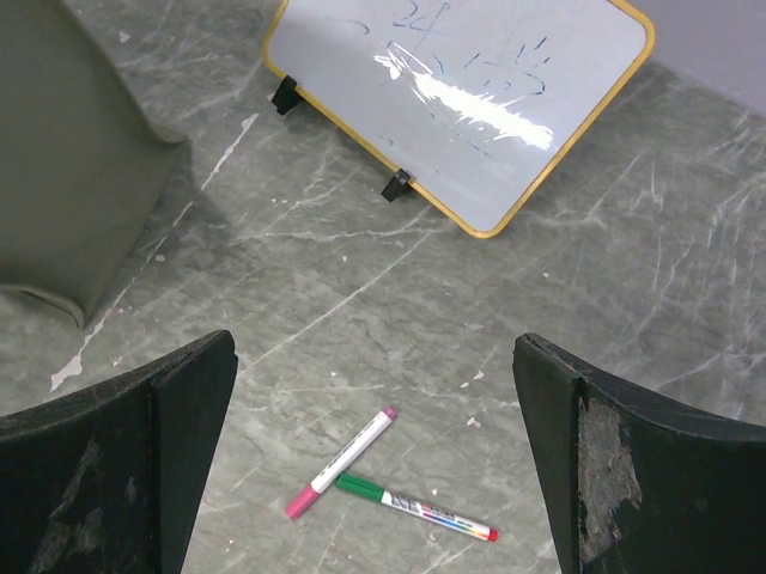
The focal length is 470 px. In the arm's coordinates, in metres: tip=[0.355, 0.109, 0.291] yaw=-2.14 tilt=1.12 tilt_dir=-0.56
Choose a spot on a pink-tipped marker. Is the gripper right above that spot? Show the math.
Pink-tipped marker: pixel (374, 429)
Spot straight below the gripper: (392, 377)
Gap right in the picture ≈ -0.016 m
Gap up in the picture ≈ -0.044 m
Picture right, in the arm's axes = (cos(yaw), sin(yaw)) = (cos(-2.14), sin(-2.14)) = (-0.539, -0.842)
Picture up, in the arm's axes = (-sin(yaw), cos(yaw)) = (0.842, -0.539)
Move = gap right · picture right + gap up · picture up = -0.016 · (-0.539, -0.842) + (-0.044) · (0.842, -0.539) = (-0.028, 0.037) m
Goal = tip + move = (0.355, 0.109) + (-0.028, 0.037) = (0.327, 0.146) m
Distance to move = √((-0.028)² + 0.037²) = 0.046 m
Lined up (within 0.02 m)? 0.046 ≥ 0.02, so no
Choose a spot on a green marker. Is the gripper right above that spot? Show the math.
Green marker: pixel (347, 483)
Spot straight below the gripper: (392, 377)
Gap right in the picture ≈ -0.037 m
Gap up in the picture ≈ -0.089 m
Picture right, in the arm's axes = (cos(yaw), sin(yaw)) = (cos(-2.14), sin(-2.14)) = (-0.539, -0.842)
Picture up, in the arm's axes = (-sin(yaw), cos(yaw)) = (0.842, -0.539)
Move = gap right · picture right + gap up · picture up = -0.037 · (-0.539, -0.842) + (-0.089) · (0.842, -0.539) = (-0.055, 0.079) m
Goal = tip + move = (0.355, 0.109) + (-0.055, 0.079) = (0.300, 0.188) m
Distance to move = √((-0.055)² + 0.079²) = 0.096 m
Lined up (within 0.02 m)? 0.096 ≥ 0.02, so no
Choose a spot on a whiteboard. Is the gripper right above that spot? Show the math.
Whiteboard: pixel (469, 95)
Spot straight below the gripper: (392, 377)
Gap right in the picture ≈ 0.066 m
Gap up in the picture ≈ 0.237 m
Picture right, in the arm's axes = (cos(yaw), sin(yaw)) = (cos(-2.14), sin(-2.14)) = (-0.539, -0.842)
Picture up, in the arm's axes = (-sin(yaw), cos(yaw)) = (0.842, -0.539)
Move = gap right · picture right + gap up · picture up = 0.066 · (-0.539, -0.842) + 0.237 · (0.842, -0.539) = (0.164, -0.183) m
Goal = tip + move = (0.355, 0.109) + (0.164, -0.183) = (0.519, -0.074) m
Distance to move = √(0.164² + (-0.183)²) = 0.246 m
Lined up (within 0.02 m)? 0.246 ≥ 0.02, so no
